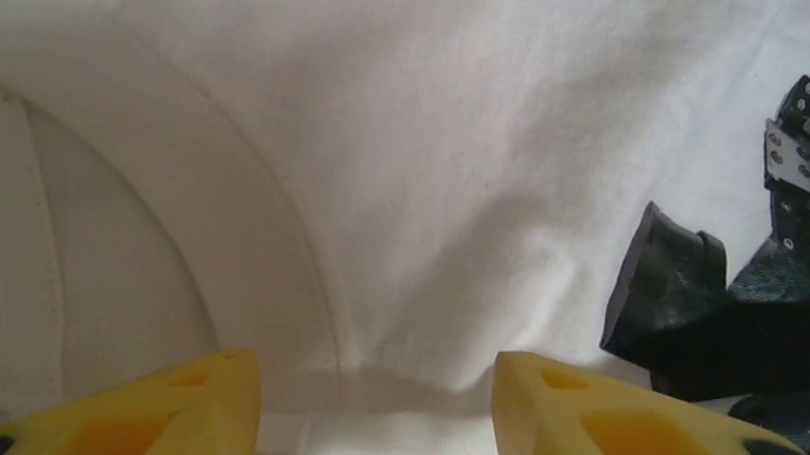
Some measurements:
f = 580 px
To grasp the t-shirt at (458, 105), the jaws have to slide right.
By my estimate, the t-shirt at (458, 105) is 0.13 metres from the camera.
For the fingers to point right at the t-shirt at (458, 105), the wrist-cam view says move up.
